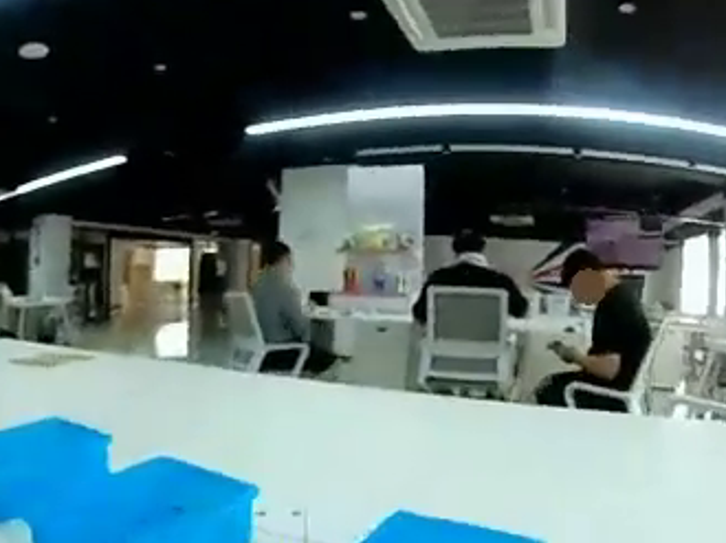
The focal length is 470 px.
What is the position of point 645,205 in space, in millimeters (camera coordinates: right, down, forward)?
(3325, -890, 4731)

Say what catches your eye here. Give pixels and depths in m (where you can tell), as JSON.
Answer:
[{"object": "resistor lead", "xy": [304, 533], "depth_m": 0.383}, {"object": "bins", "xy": [146, 533]}]

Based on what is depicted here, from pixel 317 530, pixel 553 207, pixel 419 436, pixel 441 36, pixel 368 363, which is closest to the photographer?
pixel 317 530

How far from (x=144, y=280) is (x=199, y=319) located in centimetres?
78.2

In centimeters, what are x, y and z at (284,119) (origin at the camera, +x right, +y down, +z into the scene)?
(-64.9, -135.7, 393.6)

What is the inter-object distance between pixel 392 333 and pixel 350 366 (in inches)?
15.63

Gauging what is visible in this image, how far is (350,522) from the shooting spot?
0.412 meters

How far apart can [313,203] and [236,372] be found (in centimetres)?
364.2

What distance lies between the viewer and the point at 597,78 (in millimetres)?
2769

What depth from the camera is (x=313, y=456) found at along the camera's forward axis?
58.7 cm

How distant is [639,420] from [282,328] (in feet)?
8.112

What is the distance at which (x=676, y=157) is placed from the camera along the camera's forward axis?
3948 mm

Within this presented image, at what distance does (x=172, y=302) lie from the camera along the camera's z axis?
4538mm

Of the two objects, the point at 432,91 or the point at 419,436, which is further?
the point at 432,91

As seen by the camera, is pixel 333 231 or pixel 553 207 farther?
pixel 553 207

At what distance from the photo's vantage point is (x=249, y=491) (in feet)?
1.154

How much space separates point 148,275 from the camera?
14.807 feet

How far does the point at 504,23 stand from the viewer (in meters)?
2.191
